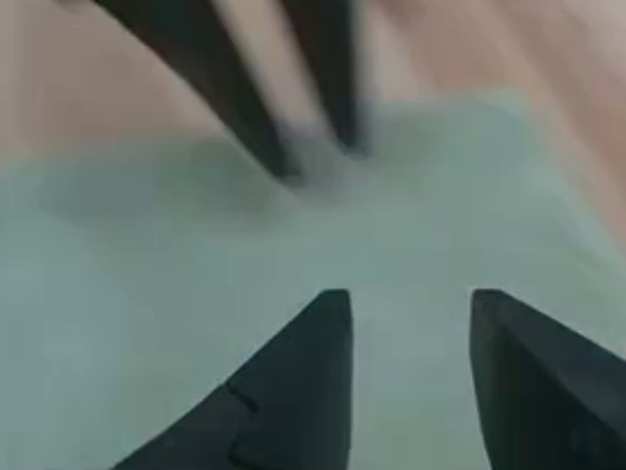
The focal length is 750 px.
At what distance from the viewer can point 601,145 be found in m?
0.252

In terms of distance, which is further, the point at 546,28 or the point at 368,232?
the point at 546,28

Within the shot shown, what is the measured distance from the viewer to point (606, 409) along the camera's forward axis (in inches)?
2.70

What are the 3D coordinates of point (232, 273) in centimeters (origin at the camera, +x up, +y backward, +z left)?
(-1.1, -21.2, 2.2)

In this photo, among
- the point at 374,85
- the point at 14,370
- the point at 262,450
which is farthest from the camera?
the point at 374,85

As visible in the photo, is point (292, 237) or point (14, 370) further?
point (292, 237)

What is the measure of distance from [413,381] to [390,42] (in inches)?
5.47

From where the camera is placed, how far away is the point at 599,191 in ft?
0.785

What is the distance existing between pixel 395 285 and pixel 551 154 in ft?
0.261

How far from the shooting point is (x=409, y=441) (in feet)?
0.608

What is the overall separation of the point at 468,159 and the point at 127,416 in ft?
0.436

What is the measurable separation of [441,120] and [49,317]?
0.141 metres

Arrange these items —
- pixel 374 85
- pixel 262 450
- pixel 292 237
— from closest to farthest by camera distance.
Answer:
pixel 262 450 < pixel 292 237 < pixel 374 85

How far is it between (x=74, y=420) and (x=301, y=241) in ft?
0.255

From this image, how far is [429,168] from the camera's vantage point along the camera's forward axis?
240 mm

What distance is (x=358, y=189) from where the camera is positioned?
23.3cm

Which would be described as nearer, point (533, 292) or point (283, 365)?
point (283, 365)

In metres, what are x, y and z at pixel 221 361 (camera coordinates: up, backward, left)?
(-0.032, -0.195, 0.024)

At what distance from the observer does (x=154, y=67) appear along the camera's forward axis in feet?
0.856

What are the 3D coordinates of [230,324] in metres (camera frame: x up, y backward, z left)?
(-0.024, -0.202, 0.022)

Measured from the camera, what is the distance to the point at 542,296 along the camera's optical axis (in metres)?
0.213

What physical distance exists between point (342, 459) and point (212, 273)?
0.128 metres

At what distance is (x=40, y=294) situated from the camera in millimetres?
204
